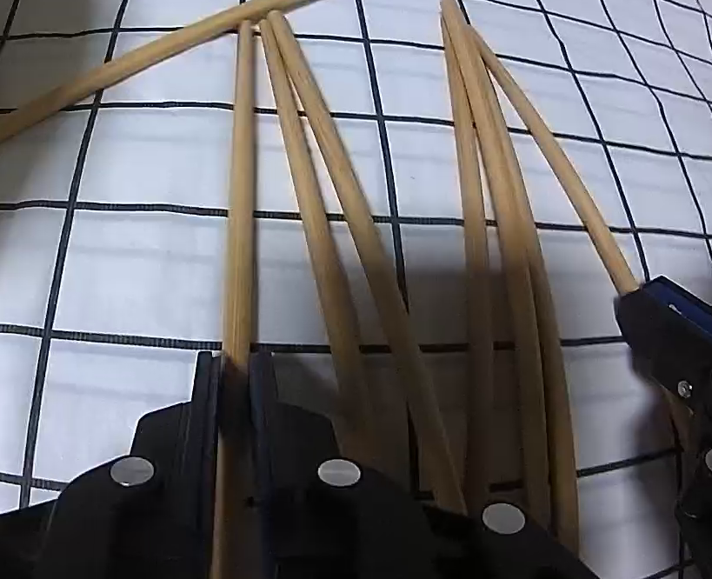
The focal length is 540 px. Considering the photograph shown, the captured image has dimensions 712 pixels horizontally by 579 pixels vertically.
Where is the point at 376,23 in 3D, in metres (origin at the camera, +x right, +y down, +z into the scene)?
(0.012, -0.103, 0.192)

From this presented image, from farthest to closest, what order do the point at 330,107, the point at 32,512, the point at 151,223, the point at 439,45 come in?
the point at 439,45, the point at 330,107, the point at 151,223, the point at 32,512

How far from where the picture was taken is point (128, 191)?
141 millimetres

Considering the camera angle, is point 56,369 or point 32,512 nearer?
point 32,512

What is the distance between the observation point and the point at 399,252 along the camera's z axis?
0.154 metres

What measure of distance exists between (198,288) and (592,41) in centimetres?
21.5

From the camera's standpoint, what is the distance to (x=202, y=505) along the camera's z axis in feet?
0.245

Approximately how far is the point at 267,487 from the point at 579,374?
0.107 m

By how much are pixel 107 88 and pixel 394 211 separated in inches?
4.02

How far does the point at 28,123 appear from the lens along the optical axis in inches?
5.59

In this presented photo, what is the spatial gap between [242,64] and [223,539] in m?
0.146

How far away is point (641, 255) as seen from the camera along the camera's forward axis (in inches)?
6.88

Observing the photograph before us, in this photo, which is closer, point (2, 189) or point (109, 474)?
point (109, 474)

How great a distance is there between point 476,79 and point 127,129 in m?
0.125

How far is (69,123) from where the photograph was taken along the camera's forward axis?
146 mm

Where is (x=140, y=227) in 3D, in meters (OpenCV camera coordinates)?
(-0.059, -0.017, 0.138)

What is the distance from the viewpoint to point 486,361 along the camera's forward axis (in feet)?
0.474

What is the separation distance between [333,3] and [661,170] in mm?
153

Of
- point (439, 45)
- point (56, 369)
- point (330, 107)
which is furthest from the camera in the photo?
point (439, 45)

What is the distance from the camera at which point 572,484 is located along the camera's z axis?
0.439 feet

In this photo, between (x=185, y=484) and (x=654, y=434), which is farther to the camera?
(x=654, y=434)

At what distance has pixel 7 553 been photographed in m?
0.060

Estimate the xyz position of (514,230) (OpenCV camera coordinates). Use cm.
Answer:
(5.0, -1.7, 16.2)
